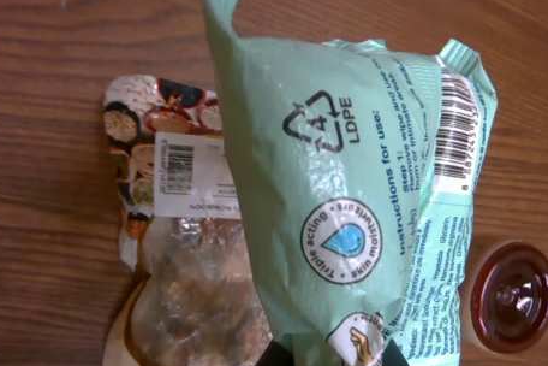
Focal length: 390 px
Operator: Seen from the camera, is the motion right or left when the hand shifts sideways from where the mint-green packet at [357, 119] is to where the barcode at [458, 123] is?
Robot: right
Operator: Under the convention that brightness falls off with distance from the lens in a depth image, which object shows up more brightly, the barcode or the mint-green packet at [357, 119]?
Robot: the mint-green packet
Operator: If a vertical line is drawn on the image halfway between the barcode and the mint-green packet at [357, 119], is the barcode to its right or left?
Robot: right
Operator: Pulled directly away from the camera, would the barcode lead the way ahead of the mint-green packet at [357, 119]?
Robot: yes
